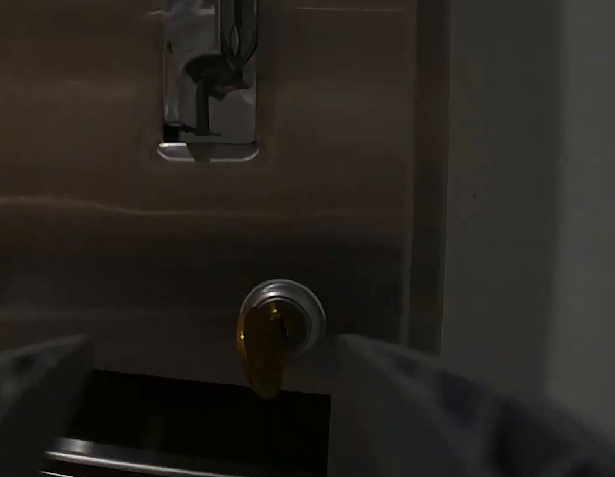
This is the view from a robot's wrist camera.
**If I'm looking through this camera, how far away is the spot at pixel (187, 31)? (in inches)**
Maybe 5.5 in.

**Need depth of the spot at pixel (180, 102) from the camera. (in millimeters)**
Around 155 mm.

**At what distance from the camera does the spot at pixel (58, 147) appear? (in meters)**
Its depth is about 0.159 m.

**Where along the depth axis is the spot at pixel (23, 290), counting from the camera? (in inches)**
6.5 in or so.

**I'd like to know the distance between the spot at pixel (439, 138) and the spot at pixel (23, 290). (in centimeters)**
About 15.1 cm, straight-line.

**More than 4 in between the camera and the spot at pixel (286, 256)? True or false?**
True.

